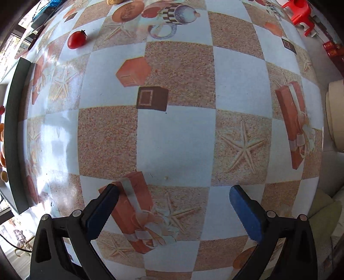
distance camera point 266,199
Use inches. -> 4.3 in.
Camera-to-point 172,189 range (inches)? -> 4.2 in.
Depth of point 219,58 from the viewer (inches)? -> 3.8 in.
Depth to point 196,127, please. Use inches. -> 4.0 in.
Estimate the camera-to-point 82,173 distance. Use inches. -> 4.2 in.
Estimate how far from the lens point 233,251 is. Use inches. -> 4.5 in.
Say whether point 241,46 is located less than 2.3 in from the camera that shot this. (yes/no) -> No.
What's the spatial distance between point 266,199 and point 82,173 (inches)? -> 7.5 in.
